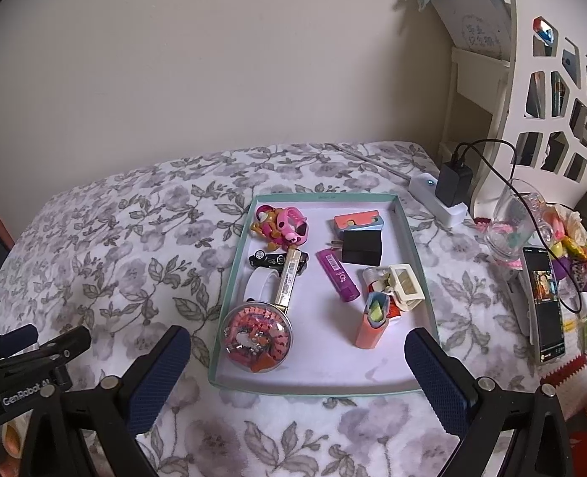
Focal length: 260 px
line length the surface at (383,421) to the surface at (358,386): 46 millimetres
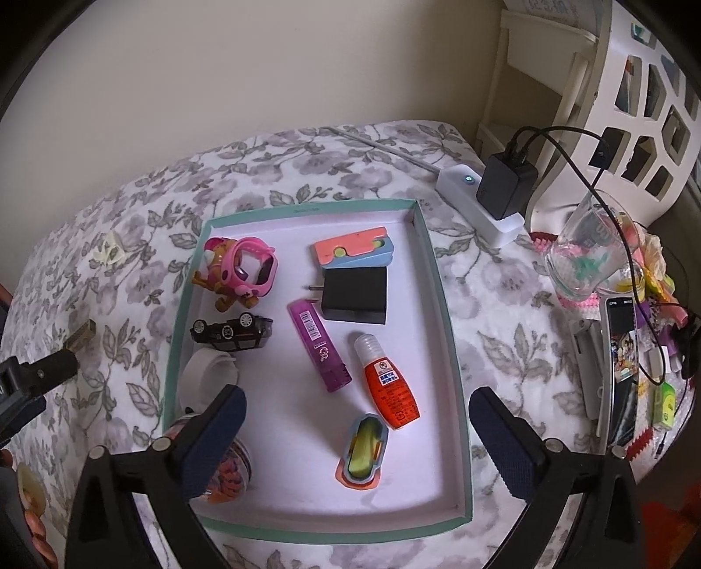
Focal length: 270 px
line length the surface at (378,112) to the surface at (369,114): 17 millimetres
